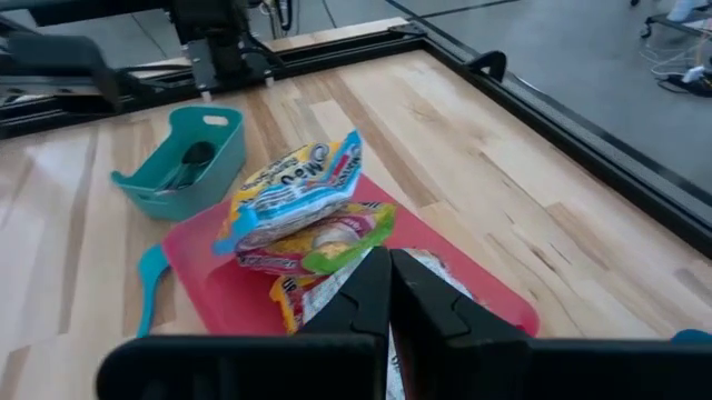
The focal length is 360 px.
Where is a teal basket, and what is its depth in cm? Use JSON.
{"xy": [201, 122], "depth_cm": 47.8}
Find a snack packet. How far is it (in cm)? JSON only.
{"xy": [303, 187], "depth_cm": 27.9}
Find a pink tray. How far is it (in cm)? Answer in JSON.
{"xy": [228, 289], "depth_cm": 34.0}
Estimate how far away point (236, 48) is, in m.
0.586
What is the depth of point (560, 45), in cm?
267.8
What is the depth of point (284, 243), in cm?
28.9
